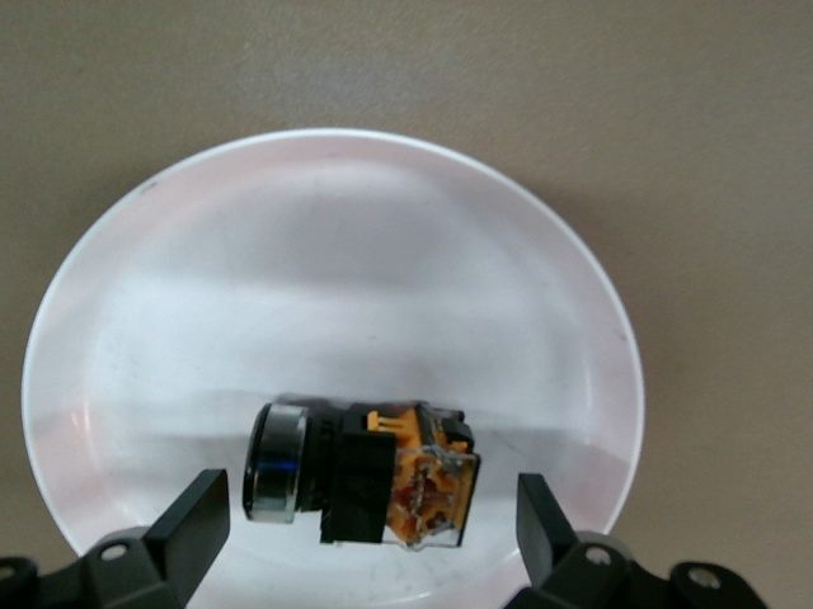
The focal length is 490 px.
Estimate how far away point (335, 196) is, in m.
0.140
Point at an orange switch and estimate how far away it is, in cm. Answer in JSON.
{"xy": [381, 476], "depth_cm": 14.0}
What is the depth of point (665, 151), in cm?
14.7
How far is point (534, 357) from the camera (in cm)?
16.0
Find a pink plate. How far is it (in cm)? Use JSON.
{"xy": [330, 254], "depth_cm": 14.8}
